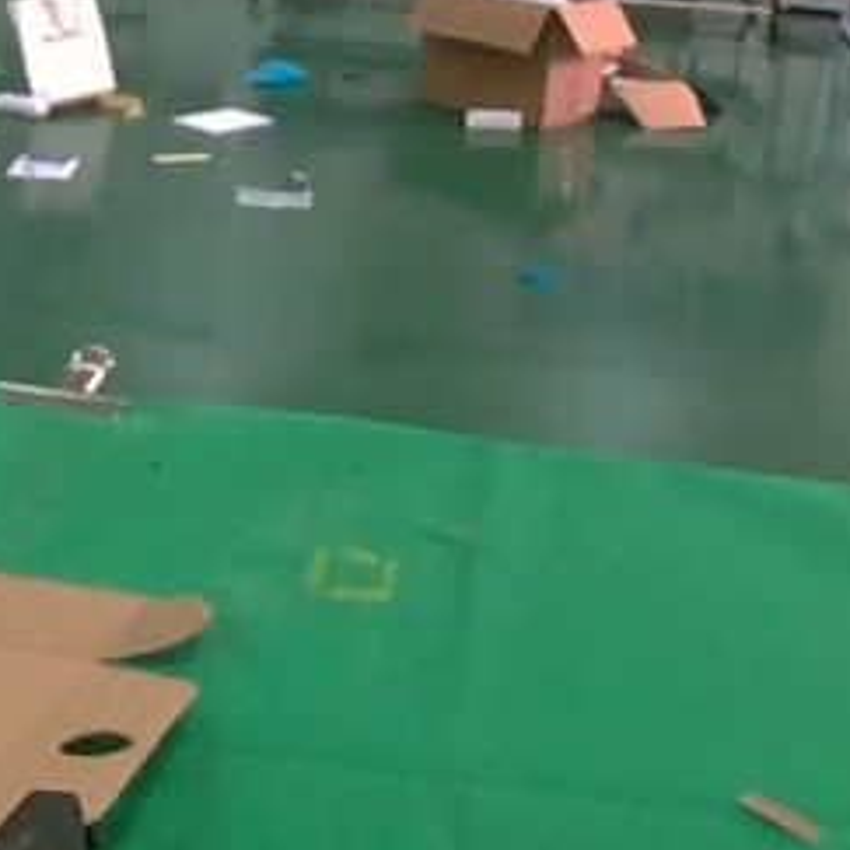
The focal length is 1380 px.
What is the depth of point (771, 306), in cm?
318.1
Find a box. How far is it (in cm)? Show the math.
Location: (494, 54)
Endpoints: (420, 47), (604, 68)
Span in the image = √((604 - 420)² + (68 - 47)²) = 185 px
True span ≈ 58.5 cm
Depth = focal length × true span / span in the image = 1380 × 58.5 / 185 = 436.4 cm
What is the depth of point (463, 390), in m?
2.630
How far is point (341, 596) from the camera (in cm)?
61.1
